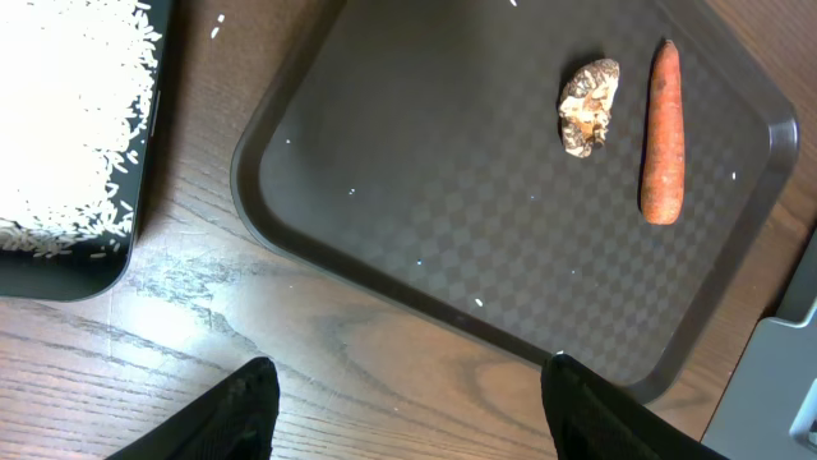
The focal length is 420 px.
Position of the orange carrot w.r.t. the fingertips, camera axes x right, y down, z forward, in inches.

(7.5, -2.9, 8.6)

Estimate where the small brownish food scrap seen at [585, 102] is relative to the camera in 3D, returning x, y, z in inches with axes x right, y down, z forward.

(4.6, -3.4, 11.0)

